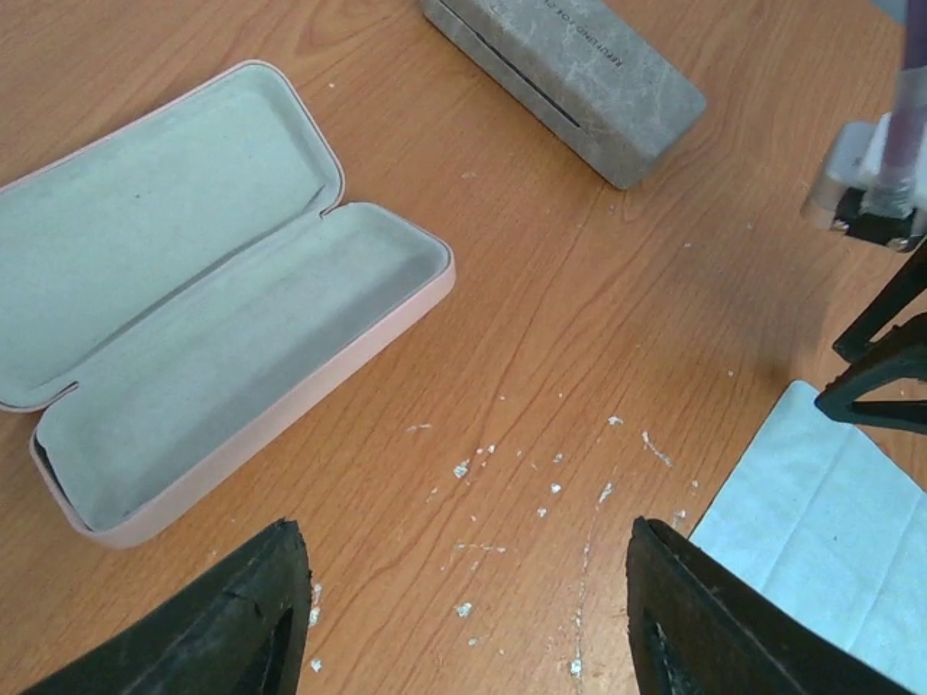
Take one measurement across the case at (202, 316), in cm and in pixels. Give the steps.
True span ≈ 13.0 cm
Opposite edges: (70, 156), (290, 422)
Span in the image = sqrt((290 - 70)^2 + (422 - 156)^2) = 345 px
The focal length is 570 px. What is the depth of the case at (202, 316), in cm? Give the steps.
Distance from the camera = focal length * true span / span in the image = 570 * 13.0 / 345 = 21.5 cm
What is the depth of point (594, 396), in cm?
27.3
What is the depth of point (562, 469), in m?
0.257
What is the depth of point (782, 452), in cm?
28.7
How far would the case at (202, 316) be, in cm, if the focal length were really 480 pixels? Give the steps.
Distance from the camera = focal length * true span / span in the image = 480 * 13.0 / 345 = 18.1 cm
